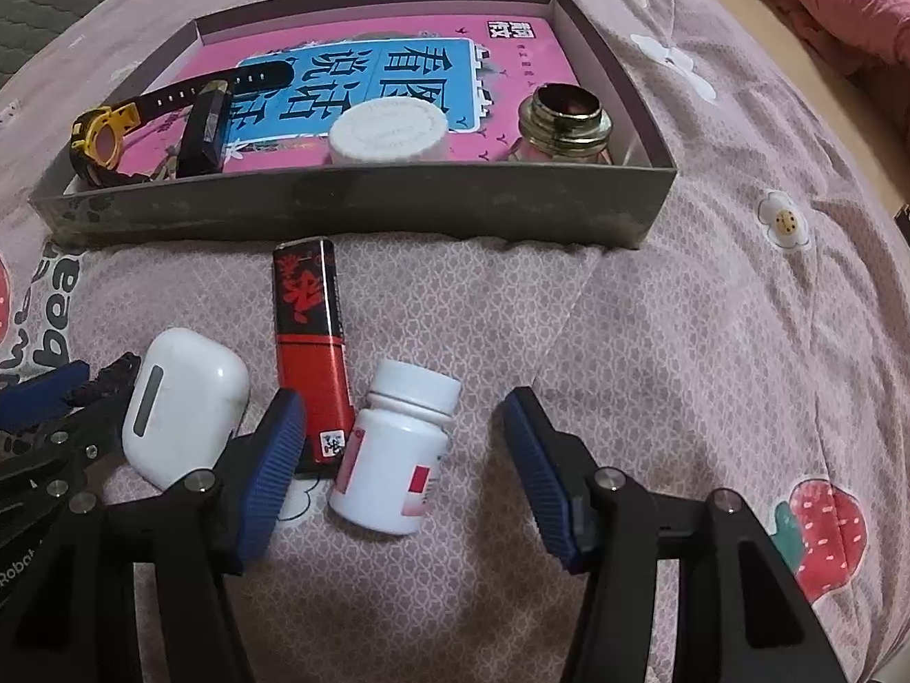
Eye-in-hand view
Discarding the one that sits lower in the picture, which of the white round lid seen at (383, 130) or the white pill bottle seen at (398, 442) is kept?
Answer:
The white round lid.
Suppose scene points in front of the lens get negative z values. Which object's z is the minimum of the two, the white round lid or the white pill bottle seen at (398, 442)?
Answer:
The white round lid.
